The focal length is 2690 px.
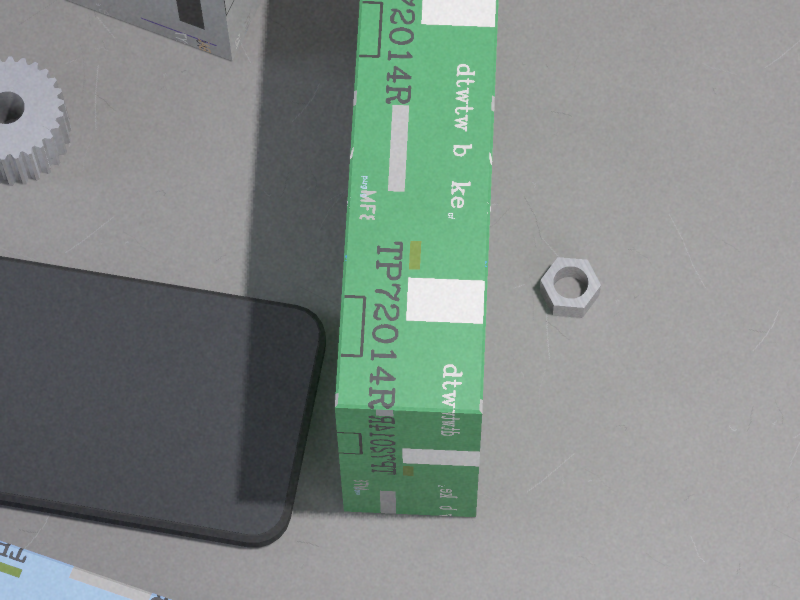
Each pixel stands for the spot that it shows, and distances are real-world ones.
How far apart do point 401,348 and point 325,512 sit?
0.096 m

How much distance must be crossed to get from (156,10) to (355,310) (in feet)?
0.545

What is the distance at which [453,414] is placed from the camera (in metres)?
0.722

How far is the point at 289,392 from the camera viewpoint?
2.663 feet

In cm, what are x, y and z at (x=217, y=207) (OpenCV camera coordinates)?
(-5.7, -2.9, 84.4)

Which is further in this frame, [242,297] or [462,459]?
[242,297]

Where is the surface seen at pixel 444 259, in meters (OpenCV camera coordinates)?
(0.012, -0.011, 0.737)

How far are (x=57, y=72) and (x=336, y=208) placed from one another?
0.102 metres

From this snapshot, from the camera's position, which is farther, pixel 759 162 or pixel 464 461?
pixel 759 162

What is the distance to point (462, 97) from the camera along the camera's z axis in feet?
2.480

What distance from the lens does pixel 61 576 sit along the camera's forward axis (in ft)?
2.488

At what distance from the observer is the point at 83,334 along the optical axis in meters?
0.820

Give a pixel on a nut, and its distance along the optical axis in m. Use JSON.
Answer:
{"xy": [574, 271], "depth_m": 0.830}

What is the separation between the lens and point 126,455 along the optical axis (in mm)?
805

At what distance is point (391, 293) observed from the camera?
733 millimetres

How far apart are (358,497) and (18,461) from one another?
103 mm

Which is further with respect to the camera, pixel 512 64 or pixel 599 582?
pixel 512 64

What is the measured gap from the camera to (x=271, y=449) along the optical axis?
2.641ft
